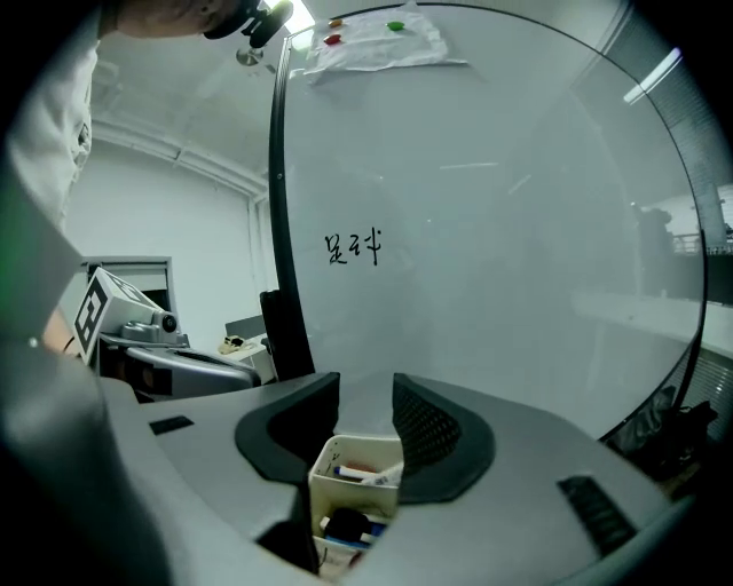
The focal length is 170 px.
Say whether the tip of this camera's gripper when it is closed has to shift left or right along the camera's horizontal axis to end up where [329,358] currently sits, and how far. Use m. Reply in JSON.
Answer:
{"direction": "left", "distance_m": 0.028}

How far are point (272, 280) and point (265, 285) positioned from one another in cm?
12.8

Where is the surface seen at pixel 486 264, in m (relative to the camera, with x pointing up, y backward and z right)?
(0.020, -0.119, 0.094)

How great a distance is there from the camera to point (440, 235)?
125mm

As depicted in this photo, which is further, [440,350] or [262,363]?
[262,363]

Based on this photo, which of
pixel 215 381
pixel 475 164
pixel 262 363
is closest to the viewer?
pixel 215 381

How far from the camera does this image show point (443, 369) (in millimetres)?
133

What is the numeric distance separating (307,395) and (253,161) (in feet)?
11.09

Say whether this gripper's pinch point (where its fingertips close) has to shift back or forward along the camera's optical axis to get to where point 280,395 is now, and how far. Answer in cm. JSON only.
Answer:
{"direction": "back", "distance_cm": 4.7}

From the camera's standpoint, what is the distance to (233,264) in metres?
1.93

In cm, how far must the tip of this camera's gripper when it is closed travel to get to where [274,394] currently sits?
5.7

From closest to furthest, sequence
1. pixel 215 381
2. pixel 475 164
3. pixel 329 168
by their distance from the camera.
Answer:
pixel 215 381
pixel 475 164
pixel 329 168

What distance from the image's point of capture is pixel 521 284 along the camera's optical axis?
0.11m

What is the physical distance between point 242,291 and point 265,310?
242.3 cm

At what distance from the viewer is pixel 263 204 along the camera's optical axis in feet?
7.86

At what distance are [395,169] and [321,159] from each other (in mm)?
73

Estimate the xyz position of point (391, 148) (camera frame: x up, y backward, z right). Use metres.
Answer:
(0.124, -0.126, 0.021)

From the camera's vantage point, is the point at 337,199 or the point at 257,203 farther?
the point at 257,203

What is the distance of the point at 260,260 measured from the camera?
2.35 m

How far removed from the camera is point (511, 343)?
118 millimetres

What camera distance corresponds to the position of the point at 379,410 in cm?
14.8

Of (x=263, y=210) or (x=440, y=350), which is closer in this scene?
(x=440, y=350)

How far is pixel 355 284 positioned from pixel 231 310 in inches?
93.36

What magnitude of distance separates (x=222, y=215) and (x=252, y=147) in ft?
4.00

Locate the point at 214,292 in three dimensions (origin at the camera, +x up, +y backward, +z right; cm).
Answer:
(-2.9, -163.3, -177.0)

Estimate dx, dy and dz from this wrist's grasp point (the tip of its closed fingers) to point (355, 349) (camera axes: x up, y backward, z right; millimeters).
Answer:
(0, -41, -3)

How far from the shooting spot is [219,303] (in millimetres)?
1669
